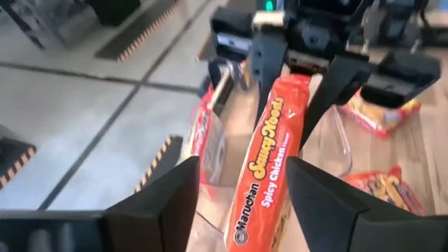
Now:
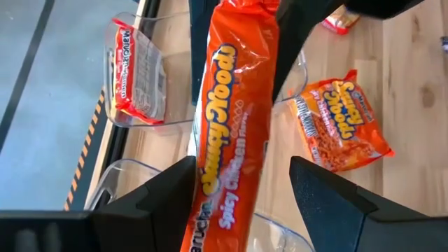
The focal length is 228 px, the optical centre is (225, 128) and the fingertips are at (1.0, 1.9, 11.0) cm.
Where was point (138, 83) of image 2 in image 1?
[207, 150]
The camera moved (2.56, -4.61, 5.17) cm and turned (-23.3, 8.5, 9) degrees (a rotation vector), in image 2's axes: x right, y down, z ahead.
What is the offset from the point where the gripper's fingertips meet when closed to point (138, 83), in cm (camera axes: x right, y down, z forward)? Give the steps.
Same point in image 1: (207, 150)
Lens distortion: small
Without the rotation = (207, 150) rotated by (23.3, -8.5, -9) degrees = (167, 60)
Disparity in x = 167 − 138 = 29 px
Pixels from centre = 167 − 225 = -58 px
Depth = (focal length × move right − pixels from centre × move ahead) ÷ disparity = (228 × 2.56 − (-58) × 5.17) ÷ 29 = (583.68 − (-299.86)) ÷ 29 = 883.54 ÷ 29 = 30.5 cm
Right of the camera = (x − centre x) × depth ÷ focal length = (138 − 225) × 30.5 ÷ 228 = -11.6 cm
Down from the camera = (y − centre y) × depth ÷ focal length = (83 − 128) × 30.5 ÷ 228 = -6.0 cm
From the fingertips = (right, down, depth) − fingertips = (-11.6, -6.0, 30.5) − (1.0, 1.9, 11.0) = (-12.6, -7.9, 19.5) cm
Between the fingers? no
